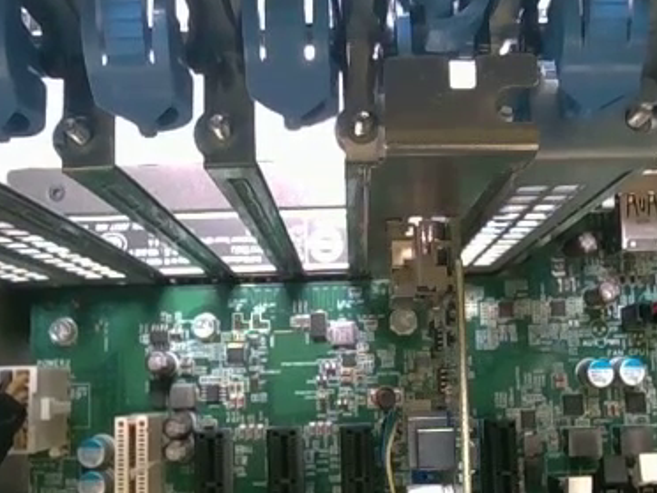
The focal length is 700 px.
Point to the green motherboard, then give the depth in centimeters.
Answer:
(283,347), 20.4 centimeters

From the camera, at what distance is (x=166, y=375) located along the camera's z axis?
20.3 centimetres

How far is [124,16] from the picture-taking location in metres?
0.090

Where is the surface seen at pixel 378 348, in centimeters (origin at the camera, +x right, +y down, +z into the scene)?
(1.5, 3.0, 20.3)

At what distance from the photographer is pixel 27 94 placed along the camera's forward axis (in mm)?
96

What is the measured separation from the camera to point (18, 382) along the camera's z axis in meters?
0.180

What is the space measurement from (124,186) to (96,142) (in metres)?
0.011

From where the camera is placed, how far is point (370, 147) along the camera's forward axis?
0.102 m

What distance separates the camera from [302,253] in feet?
0.587

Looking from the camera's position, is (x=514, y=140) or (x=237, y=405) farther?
(x=237, y=405)

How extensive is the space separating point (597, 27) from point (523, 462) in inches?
5.57

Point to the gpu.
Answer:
[428,460]

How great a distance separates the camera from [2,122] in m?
0.095

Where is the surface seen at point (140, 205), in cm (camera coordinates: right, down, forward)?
(-3.3, -0.7, 12.5)

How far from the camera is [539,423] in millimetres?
197

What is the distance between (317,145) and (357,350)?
0.109 meters

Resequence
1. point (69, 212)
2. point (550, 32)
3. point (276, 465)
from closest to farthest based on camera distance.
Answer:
1. point (550, 32)
2. point (69, 212)
3. point (276, 465)

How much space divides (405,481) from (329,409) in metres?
0.030

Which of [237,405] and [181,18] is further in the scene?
[237,405]
